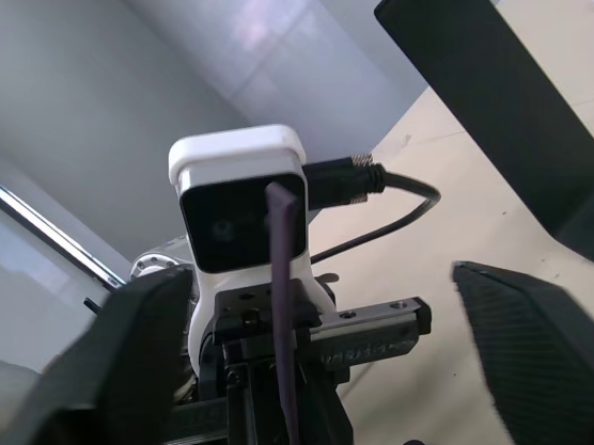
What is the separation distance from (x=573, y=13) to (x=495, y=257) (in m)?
0.38

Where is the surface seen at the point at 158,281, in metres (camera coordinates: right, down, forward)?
(-0.028, 0.012, 0.085)

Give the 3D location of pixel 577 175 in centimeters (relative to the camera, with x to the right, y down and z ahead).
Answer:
(14.9, -2.5, 22.7)

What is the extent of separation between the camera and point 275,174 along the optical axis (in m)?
0.13

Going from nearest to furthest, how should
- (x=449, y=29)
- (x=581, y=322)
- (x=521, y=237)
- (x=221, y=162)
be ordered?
(x=581, y=322) → (x=221, y=162) → (x=449, y=29) → (x=521, y=237)

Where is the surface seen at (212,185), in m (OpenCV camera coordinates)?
(-0.027, -0.012, 0.132)

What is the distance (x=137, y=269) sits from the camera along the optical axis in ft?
0.80

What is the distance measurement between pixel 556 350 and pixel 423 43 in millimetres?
165

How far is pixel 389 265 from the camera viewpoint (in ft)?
1.31

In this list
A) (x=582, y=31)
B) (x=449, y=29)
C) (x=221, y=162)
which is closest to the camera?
(x=221, y=162)

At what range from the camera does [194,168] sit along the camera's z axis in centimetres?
13.3

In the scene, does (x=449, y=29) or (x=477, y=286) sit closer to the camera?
(x=477, y=286)

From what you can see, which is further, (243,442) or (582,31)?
(582,31)

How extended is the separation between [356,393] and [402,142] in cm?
42.6

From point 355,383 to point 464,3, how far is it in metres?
0.25

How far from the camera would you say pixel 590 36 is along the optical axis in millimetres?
423

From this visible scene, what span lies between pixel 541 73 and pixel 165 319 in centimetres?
21.5

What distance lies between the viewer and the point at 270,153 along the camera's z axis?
0.447 feet

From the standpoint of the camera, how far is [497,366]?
0.09 metres

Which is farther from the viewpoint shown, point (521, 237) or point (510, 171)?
point (521, 237)

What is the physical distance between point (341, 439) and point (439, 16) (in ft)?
0.59

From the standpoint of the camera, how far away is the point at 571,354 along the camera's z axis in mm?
64

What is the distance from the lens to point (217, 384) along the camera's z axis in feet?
0.47
